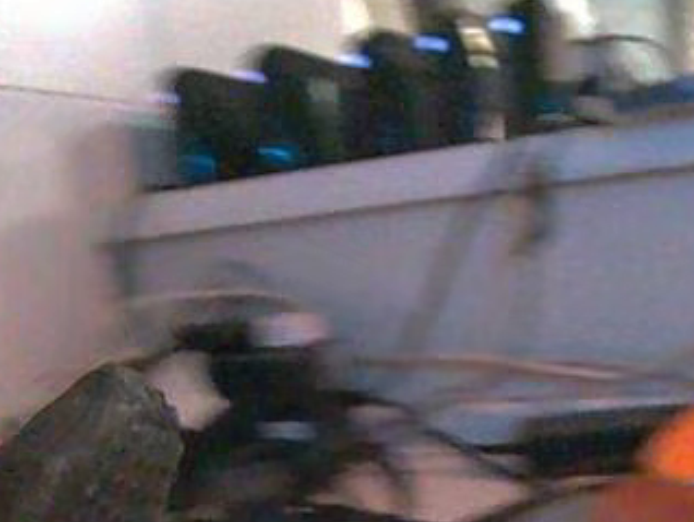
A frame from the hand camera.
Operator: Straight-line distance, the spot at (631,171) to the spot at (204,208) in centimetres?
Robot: 34.6 centimeters
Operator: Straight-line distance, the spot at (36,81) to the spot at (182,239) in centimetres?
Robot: 17.0 centimeters
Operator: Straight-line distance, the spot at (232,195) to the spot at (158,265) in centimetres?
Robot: 10.5 centimeters
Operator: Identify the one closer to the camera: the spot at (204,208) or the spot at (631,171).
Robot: The spot at (631,171)
